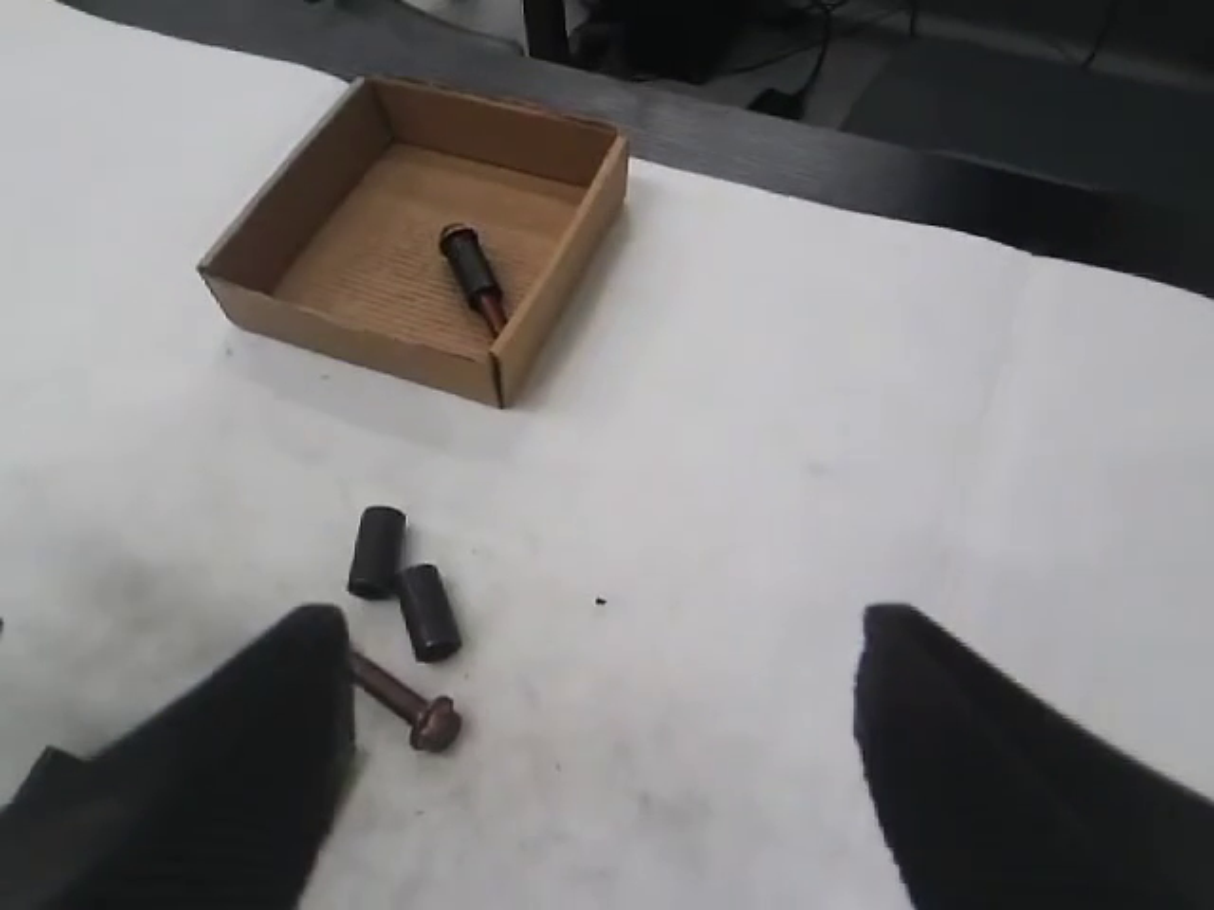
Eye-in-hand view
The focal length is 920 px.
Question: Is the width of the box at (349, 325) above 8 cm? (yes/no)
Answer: Yes

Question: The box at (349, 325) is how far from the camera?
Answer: Approx. 40.9 cm

